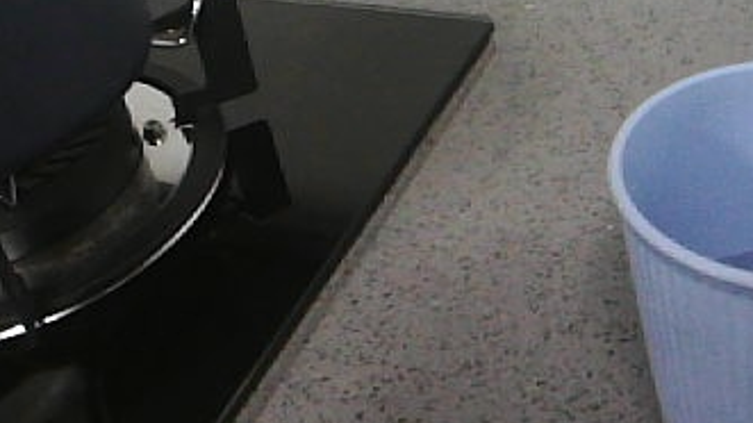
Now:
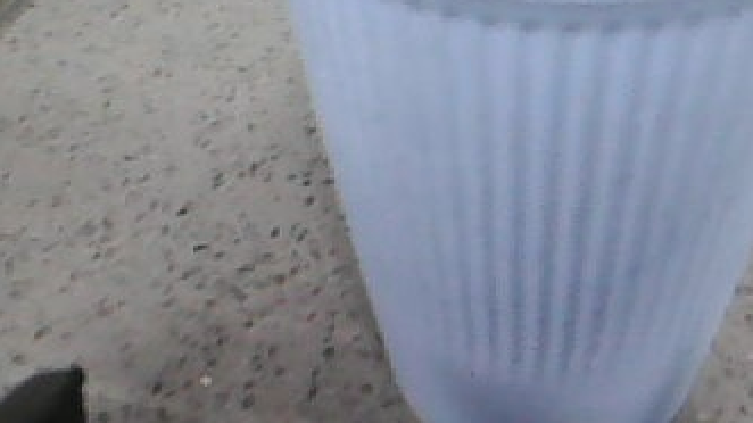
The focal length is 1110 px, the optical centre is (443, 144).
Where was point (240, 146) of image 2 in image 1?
[559, 311]
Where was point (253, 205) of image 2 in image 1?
[573, 355]
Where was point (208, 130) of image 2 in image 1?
[536, 299]
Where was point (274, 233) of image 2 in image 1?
[589, 375]
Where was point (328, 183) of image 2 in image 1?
[625, 344]
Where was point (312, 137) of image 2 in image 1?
[610, 307]
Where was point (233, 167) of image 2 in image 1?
[556, 326]
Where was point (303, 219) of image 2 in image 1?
[608, 366]
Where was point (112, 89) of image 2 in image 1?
[469, 267]
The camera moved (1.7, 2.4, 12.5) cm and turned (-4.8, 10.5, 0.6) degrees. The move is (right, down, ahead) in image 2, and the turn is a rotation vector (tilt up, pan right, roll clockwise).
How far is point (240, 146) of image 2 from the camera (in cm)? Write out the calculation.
Match in image 1: (559, 311)
Lens distortion: small
With the camera's turn undone = (559, 311) rotated by (4.8, -10.5, -0.6) degrees = (356, 216)
Shift in x = 356 - 240 = 116 px
Pixels from centre = 356 - 443 = -87 px
Depth = (focal length * move right - pixels from centre * move ahead) / shift = (1110 * 1.7 - (-87) * 12.5) / 116 = (1887 - (-1087.5)) / 116 = 2974.5 / 116 = 25.6 cm
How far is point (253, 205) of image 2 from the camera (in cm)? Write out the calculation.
Match in image 1: (573, 355)
Lens distortion: small
With the camera's turn undone = (573, 355) rotated by (4.8, -10.5, -0.6) degrees = (370, 259)
Shift in x = 370 - 253 = 117 px
Pixels from centre = 370 - 443 = -73 px
Depth = (focal length * move right - pixels from centre * move ahead) / shift = (1110 * 1.7 - (-73) * 12.5) / 117 = (1887 - (-912.5)) / 117 = 2799.5 / 117 = 23.9 cm
